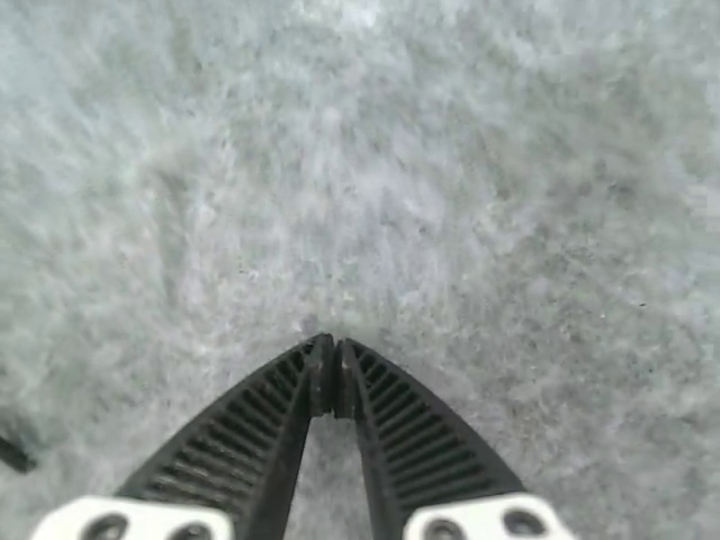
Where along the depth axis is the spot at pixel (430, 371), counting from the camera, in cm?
12.5 cm from the camera.
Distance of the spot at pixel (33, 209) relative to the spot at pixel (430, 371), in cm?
Somewhere around 9.9 cm.
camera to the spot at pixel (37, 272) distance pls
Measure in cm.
Maybe 11.5 cm.
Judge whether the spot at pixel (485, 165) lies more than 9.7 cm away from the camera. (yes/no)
yes
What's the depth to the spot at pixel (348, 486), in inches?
About 4.8 in.
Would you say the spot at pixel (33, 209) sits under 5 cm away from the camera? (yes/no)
no
